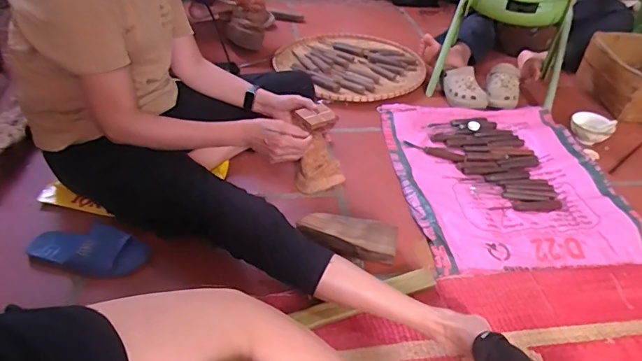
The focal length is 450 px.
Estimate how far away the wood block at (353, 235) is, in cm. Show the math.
Edge pixels: (296, 226), (397, 242)
True span ≈ 20.1 cm
Span in pixels = sqrt((397 - 296)^2 + (242 - 226)^2) = 102 px
Depth = focal length * true span / span in pixels = 450 * 20.1 / 102 = 88.7 cm
